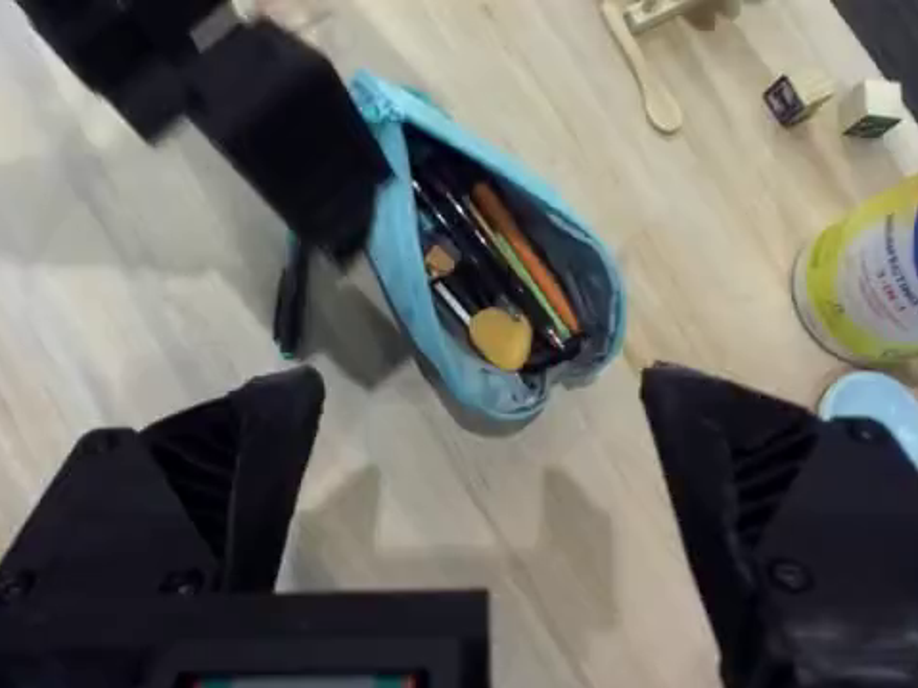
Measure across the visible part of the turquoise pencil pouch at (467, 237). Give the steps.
True span ~ 22.2 cm
Endpoints: (353, 80), (574, 384)
Span in the image = sqrt((574 - 353)**2 + (384 - 80)**2) = 376 px
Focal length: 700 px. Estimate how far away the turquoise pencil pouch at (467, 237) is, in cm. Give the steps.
Depth = focal length * true span / span in the image = 700 * 22.2 / 376 = 41.3 cm
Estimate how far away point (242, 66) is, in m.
0.196
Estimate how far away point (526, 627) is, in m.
0.423
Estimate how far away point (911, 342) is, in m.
0.430
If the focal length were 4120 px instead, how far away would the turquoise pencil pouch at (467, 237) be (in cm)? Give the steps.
Depth = focal length * true span / span in the image = 4120 * 22.2 / 376 = 243.3 cm
